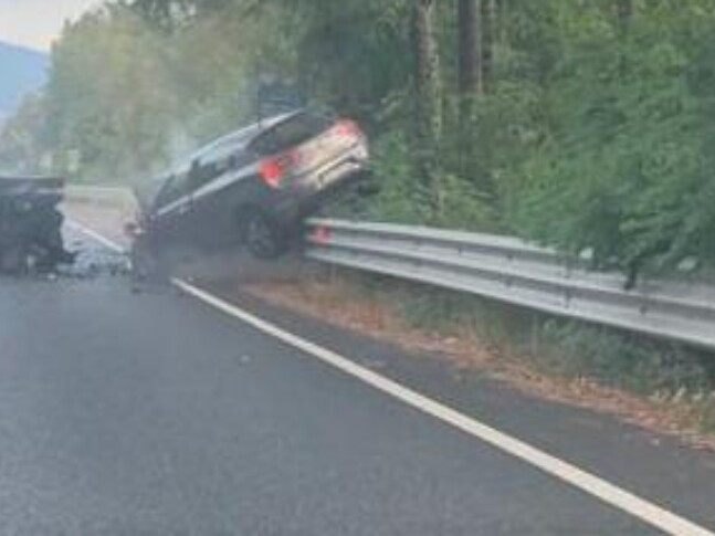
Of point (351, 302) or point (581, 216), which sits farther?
point (351, 302)

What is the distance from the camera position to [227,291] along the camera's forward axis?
20114mm

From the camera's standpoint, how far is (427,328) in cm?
1526

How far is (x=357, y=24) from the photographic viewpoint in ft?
77.6

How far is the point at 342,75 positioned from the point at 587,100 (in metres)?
12.3

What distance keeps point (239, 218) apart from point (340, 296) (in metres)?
3.14

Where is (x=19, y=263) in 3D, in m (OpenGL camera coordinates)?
(-4.43, 0.06, -22.88)

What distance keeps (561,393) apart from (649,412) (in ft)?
3.26

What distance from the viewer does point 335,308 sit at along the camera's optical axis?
17758mm

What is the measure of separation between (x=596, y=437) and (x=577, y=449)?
42cm

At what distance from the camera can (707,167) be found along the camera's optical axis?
984cm

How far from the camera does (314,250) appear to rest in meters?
20.6

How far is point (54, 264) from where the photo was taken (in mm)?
23119

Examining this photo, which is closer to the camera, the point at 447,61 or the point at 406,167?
the point at 406,167

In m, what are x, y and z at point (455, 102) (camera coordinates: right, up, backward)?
(1.19, 2.00, -21.00)

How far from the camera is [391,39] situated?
943 inches

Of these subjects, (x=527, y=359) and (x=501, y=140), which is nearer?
(x=527, y=359)

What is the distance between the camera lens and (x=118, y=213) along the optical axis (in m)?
52.9

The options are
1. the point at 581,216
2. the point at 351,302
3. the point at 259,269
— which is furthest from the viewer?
the point at 259,269

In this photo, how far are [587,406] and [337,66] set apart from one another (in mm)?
14525

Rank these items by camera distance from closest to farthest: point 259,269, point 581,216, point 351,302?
point 581,216, point 351,302, point 259,269

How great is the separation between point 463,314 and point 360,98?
10065mm

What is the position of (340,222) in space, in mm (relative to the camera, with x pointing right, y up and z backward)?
(-185, 506, -19414)
